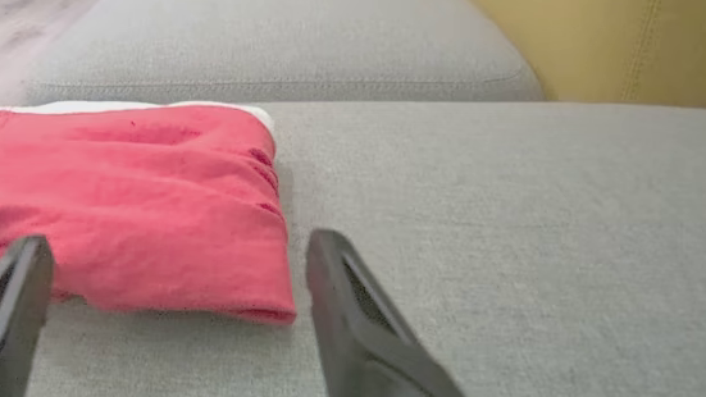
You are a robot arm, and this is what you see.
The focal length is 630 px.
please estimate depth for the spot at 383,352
8.5 centimetres
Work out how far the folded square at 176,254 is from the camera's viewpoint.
22.5 centimetres
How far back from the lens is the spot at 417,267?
29.6 centimetres
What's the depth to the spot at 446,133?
43.3 centimetres
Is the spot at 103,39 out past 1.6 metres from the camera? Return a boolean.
false
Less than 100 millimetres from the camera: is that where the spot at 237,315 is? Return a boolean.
false
